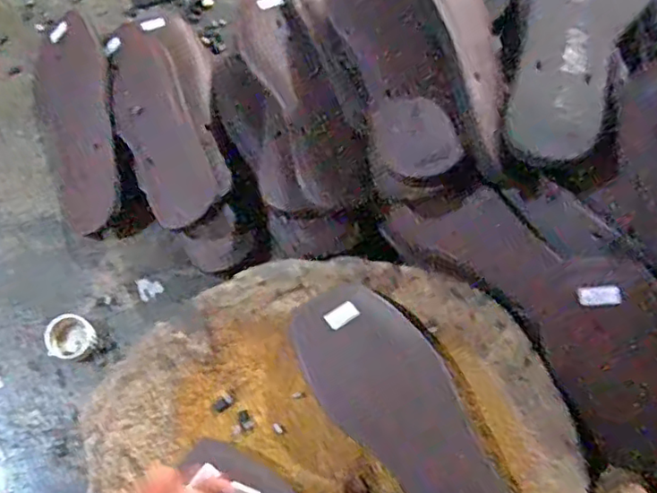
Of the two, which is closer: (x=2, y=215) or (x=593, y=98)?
(x=593, y=98)

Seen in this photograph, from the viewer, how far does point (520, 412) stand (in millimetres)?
462

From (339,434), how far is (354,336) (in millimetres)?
79

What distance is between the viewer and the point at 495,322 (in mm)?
482

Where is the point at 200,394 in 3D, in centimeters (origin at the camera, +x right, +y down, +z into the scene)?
(-10.4, 12.0, 46.9)

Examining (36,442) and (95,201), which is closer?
(36,442)

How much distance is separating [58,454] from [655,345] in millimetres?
492

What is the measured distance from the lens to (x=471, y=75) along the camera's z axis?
47.3 centimetres

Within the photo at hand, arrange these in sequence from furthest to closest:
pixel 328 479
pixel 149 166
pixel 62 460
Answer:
pixel 149 166, pixel 62 460, pixel 328 479

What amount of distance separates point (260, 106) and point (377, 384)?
27.2 centimetres

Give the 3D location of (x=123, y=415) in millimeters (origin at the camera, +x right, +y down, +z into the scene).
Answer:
(-161, 133, 451)

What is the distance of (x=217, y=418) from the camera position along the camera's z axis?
1.530 feet

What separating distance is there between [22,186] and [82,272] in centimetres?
11.7

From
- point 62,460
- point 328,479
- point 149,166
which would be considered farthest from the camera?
point 149,166

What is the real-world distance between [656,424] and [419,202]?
23.5 centimetres

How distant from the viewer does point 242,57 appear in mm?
591

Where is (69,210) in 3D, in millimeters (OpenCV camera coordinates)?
(-260, -35, 594)

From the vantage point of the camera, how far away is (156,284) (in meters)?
0.571

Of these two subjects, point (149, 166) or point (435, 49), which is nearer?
point (435, 49)

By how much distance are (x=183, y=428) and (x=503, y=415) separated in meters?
0.252

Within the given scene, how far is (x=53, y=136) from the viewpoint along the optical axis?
2.038 feet

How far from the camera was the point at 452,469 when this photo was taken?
45.4 centimetres

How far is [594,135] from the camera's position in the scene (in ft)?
1.479
